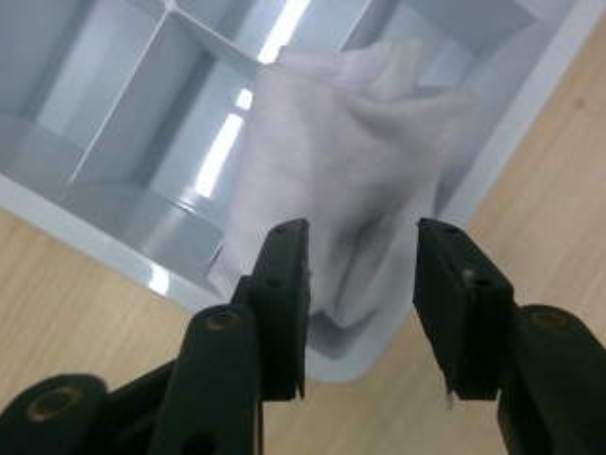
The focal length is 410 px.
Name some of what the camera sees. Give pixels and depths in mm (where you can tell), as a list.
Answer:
- crumpled white cloth (339, 143)
- pale blue divided tray (529, 86): 128 mm

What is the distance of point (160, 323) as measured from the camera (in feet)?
0.721

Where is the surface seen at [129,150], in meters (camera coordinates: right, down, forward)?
(-0.076, -0.034, 0.185)

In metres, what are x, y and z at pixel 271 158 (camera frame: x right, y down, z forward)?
(-0.009, -0.021, 0.127)

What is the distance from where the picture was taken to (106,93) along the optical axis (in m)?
0.201

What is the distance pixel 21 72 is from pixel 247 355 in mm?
191

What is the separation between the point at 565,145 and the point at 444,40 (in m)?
0.087

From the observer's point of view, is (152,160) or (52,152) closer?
(52,152)

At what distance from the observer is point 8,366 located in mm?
220

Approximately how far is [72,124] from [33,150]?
0.043 meters

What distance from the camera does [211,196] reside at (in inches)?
8.21

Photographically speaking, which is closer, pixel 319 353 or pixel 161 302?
pixel 319 353

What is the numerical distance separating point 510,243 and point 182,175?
0.177 metres

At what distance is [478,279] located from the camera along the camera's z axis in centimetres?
7.3

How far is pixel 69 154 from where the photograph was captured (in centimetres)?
18.4

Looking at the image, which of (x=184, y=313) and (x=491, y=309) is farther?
(x=184, y=313)

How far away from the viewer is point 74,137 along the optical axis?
202 mm

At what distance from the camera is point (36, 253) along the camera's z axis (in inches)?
8.40
